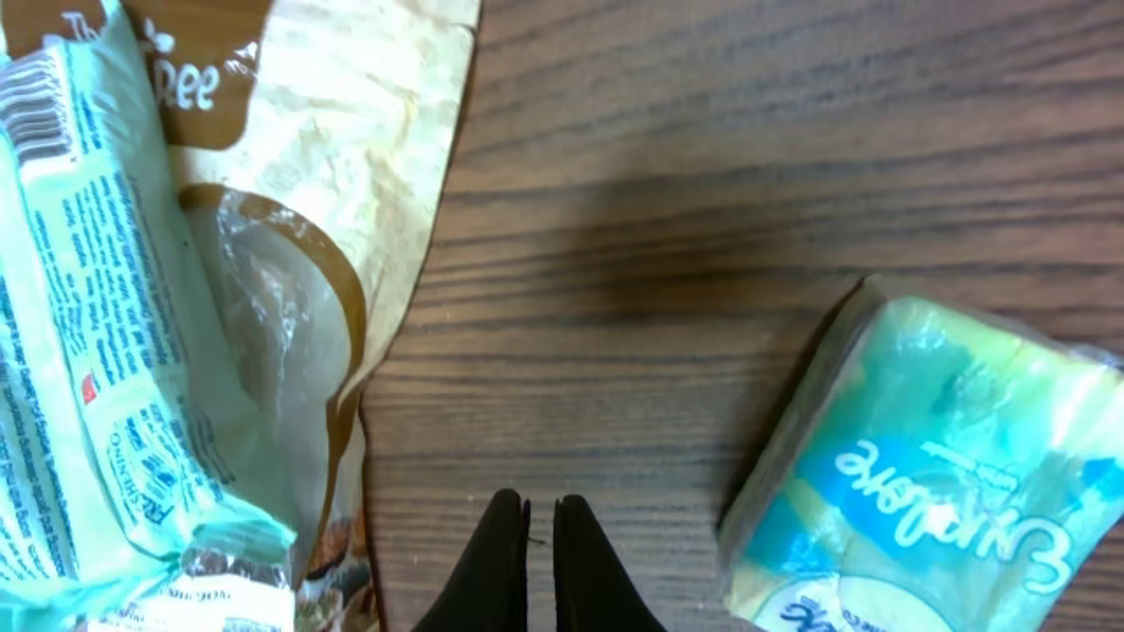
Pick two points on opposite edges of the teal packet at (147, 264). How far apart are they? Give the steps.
True size ≈ 10.9 cm
Edge pixels: (147, 74), (147, 592)
Size in the image = 592 - 74 = 518 px
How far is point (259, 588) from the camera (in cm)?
13.8
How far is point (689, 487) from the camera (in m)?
0.140
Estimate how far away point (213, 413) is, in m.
0.114
